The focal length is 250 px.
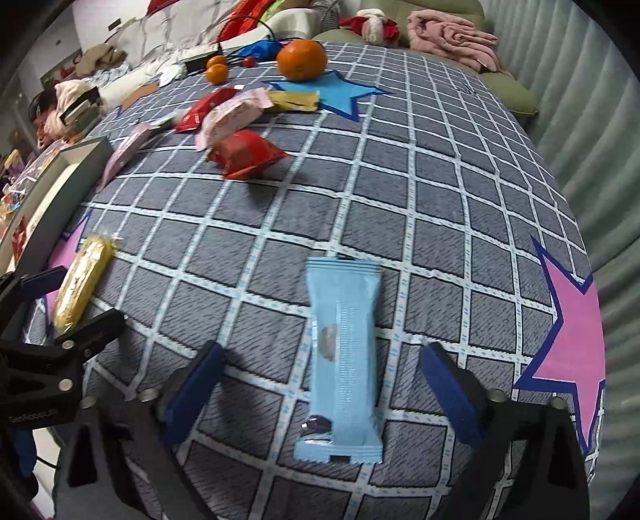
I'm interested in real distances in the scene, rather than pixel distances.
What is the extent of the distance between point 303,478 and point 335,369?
56 millimetres

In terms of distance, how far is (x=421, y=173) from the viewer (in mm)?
166

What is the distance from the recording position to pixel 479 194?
0.160 metres

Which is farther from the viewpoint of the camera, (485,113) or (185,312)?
(485,113)

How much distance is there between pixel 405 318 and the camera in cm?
11.9

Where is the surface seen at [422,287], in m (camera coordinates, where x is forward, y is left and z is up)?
(0.127, -0.054, -0.007)

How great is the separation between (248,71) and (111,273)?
354 mm

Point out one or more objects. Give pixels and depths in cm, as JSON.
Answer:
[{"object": "red snack pack", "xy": [244, 154], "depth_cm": 13.6}, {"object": "grey checked cloth", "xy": [400, 168], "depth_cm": 16.7}, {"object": "light-blue bar wrapper", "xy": [344, 360], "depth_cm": 9.7}]

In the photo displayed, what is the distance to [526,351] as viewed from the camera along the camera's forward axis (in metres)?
0.107

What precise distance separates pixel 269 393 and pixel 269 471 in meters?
0.039

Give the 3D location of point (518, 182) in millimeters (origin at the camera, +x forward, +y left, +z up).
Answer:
(171, -190, 89)

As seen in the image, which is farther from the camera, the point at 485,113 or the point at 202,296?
the point at 485,113

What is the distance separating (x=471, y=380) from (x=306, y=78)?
13.08 inches

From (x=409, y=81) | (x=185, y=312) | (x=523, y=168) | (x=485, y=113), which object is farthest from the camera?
(x=409, y=81)

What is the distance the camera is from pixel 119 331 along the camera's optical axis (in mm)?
108

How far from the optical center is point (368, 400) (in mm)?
90

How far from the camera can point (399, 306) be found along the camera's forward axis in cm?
12.2

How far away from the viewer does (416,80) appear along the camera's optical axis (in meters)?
0.268
